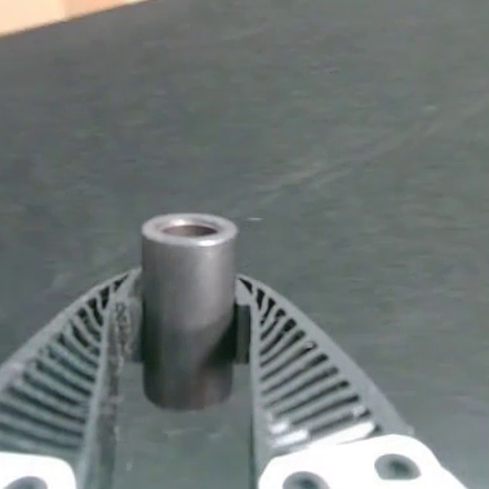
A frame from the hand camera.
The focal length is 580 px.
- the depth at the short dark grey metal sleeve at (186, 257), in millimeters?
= 114
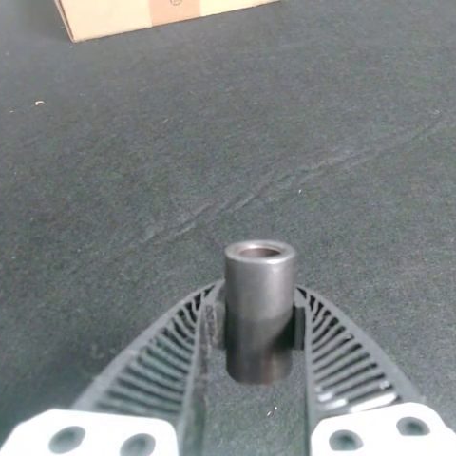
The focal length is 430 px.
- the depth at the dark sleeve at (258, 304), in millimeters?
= 117
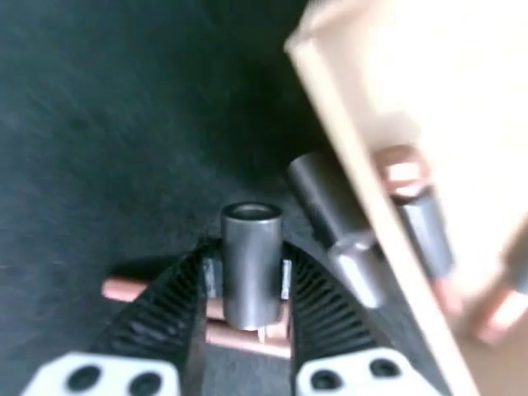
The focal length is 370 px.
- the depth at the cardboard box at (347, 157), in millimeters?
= 111
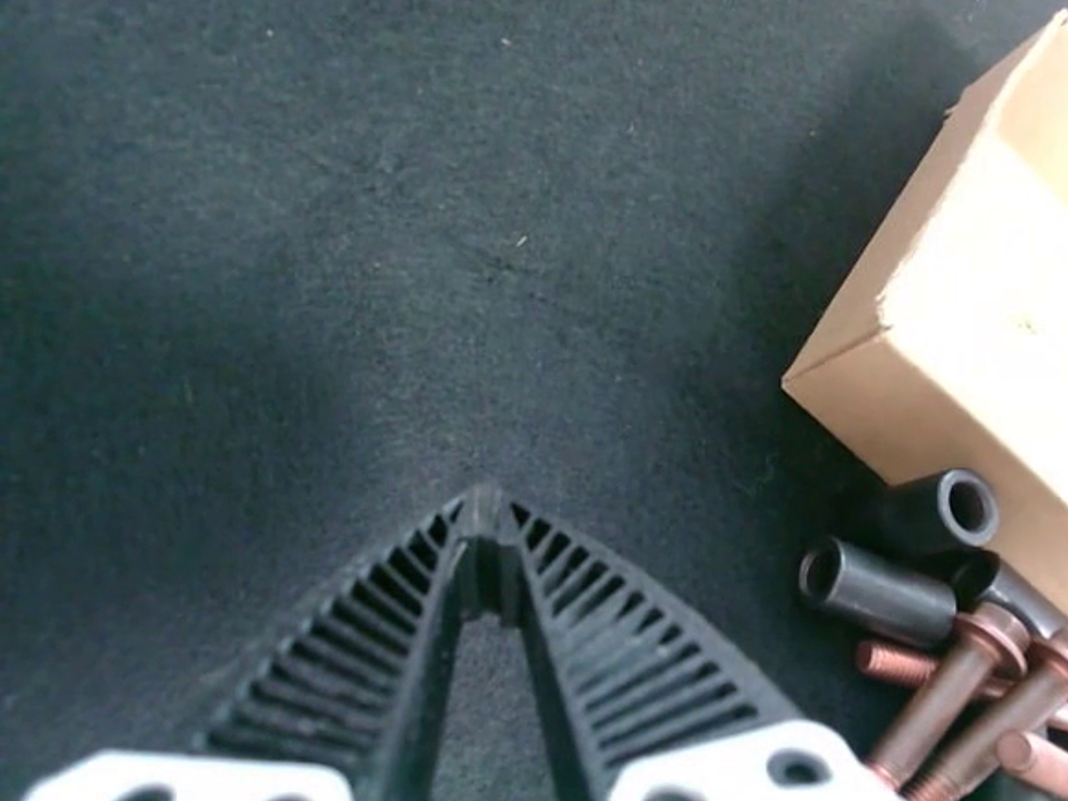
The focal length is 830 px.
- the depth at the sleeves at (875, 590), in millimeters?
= 182
